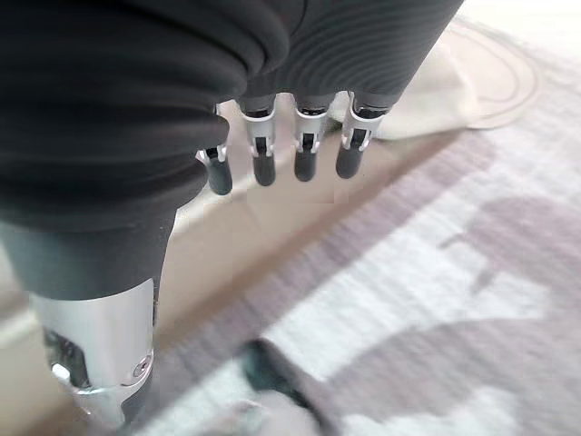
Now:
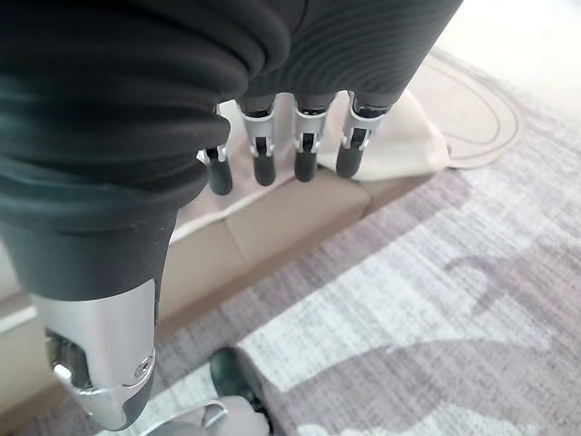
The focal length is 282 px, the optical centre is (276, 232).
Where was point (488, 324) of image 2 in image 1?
[534, 292]
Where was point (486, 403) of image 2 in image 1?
[543, 376]
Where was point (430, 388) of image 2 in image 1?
[481, 364]
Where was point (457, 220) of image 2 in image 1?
[485, 183]
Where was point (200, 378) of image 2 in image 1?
[232, 373]
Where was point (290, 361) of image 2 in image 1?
[324, 347]
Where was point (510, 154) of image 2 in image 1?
[533, 111]
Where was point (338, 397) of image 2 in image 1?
[381, 381]
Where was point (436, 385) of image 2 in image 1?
[487, 361]
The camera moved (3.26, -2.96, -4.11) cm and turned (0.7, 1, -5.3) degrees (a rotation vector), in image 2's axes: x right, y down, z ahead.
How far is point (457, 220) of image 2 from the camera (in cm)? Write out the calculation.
In image 1: (485, 183)
Lens distortion: small
Corrected for the turn = (485, 183) rotated by (-0.7, -1, 5.3) degrees = (481, 206)
Disparity in x = 481 − 457 = 24 px
Pixels from centre = 481 − 276 = 205 px
Depth = (focal length × move right − pixels from centre × move ahead) / disparity = (282 × 3.26 − 205 × (-4.11)) / 24 = (919.32 − (-842.55)) / 24 = 1761.87 / 24 = 73.4 cm
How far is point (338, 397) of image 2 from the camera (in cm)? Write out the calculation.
In image 1: (381, 381)
Lens distortion: small
Corrected for the turn = (381, 381) rotated by (-0.7, -1, 5.3) degrees = (362, 393)
Disparity in x = 362 − 338 = 24 px
Pixels from centre = 362 − 276 = 86 px
Depth = (focal length × move right − pixels from centre × move ahead) / disparity = (282 × 3.26 − 86 × (-4.11)) / 24 = (919.32 − (-353.46)) / 24 = 1272.78 / 24 = 53.0 cm
